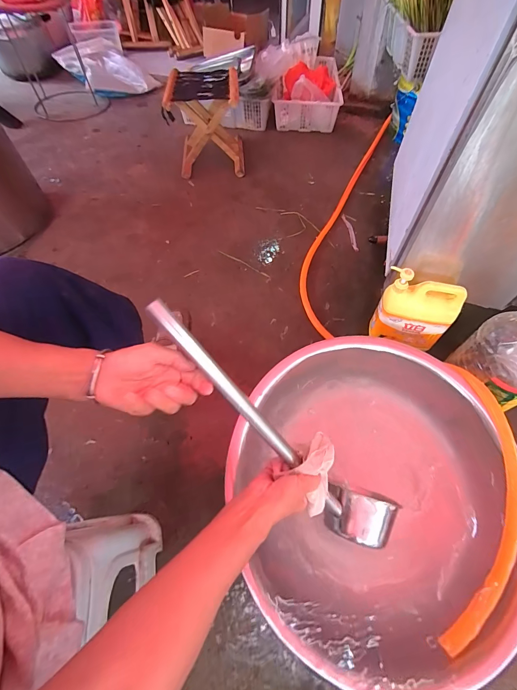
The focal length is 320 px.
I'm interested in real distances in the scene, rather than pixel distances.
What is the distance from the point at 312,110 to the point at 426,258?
46.43 inches

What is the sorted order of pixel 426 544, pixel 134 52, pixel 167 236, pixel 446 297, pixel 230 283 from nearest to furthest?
pixel 426 544 < pixel 446 297 < pixel 230 283 < pixel 167 236 < pixel 134 52

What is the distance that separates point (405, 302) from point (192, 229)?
2.704 ft

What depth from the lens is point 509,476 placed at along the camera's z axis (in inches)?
23.21

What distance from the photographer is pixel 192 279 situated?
1.08m

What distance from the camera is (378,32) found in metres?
1.22

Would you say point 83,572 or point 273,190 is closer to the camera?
point 83,572

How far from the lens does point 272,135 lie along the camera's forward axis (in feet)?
4.99

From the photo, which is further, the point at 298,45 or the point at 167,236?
the point at 298,45

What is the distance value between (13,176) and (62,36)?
1.28 metres

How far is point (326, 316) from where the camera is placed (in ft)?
3.25

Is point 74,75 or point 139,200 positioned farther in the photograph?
point 74,75

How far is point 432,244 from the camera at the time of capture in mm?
650

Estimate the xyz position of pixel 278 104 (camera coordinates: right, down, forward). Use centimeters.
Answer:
(10.2, -117.3, 139.7)

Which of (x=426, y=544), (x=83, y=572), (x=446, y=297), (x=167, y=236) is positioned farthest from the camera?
(x=167, y=236)

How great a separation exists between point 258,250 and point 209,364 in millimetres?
750

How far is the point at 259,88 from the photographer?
1.24m

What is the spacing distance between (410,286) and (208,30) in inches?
68.75

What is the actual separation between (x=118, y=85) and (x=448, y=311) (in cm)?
213.1

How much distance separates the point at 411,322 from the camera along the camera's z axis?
76.8 cm

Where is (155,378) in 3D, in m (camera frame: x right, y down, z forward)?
(-0.128, 0.037, 0.433)

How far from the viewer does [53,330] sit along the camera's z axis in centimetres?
48.1

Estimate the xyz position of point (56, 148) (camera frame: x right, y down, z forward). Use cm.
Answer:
(-90.9, -90.7, 144.0)
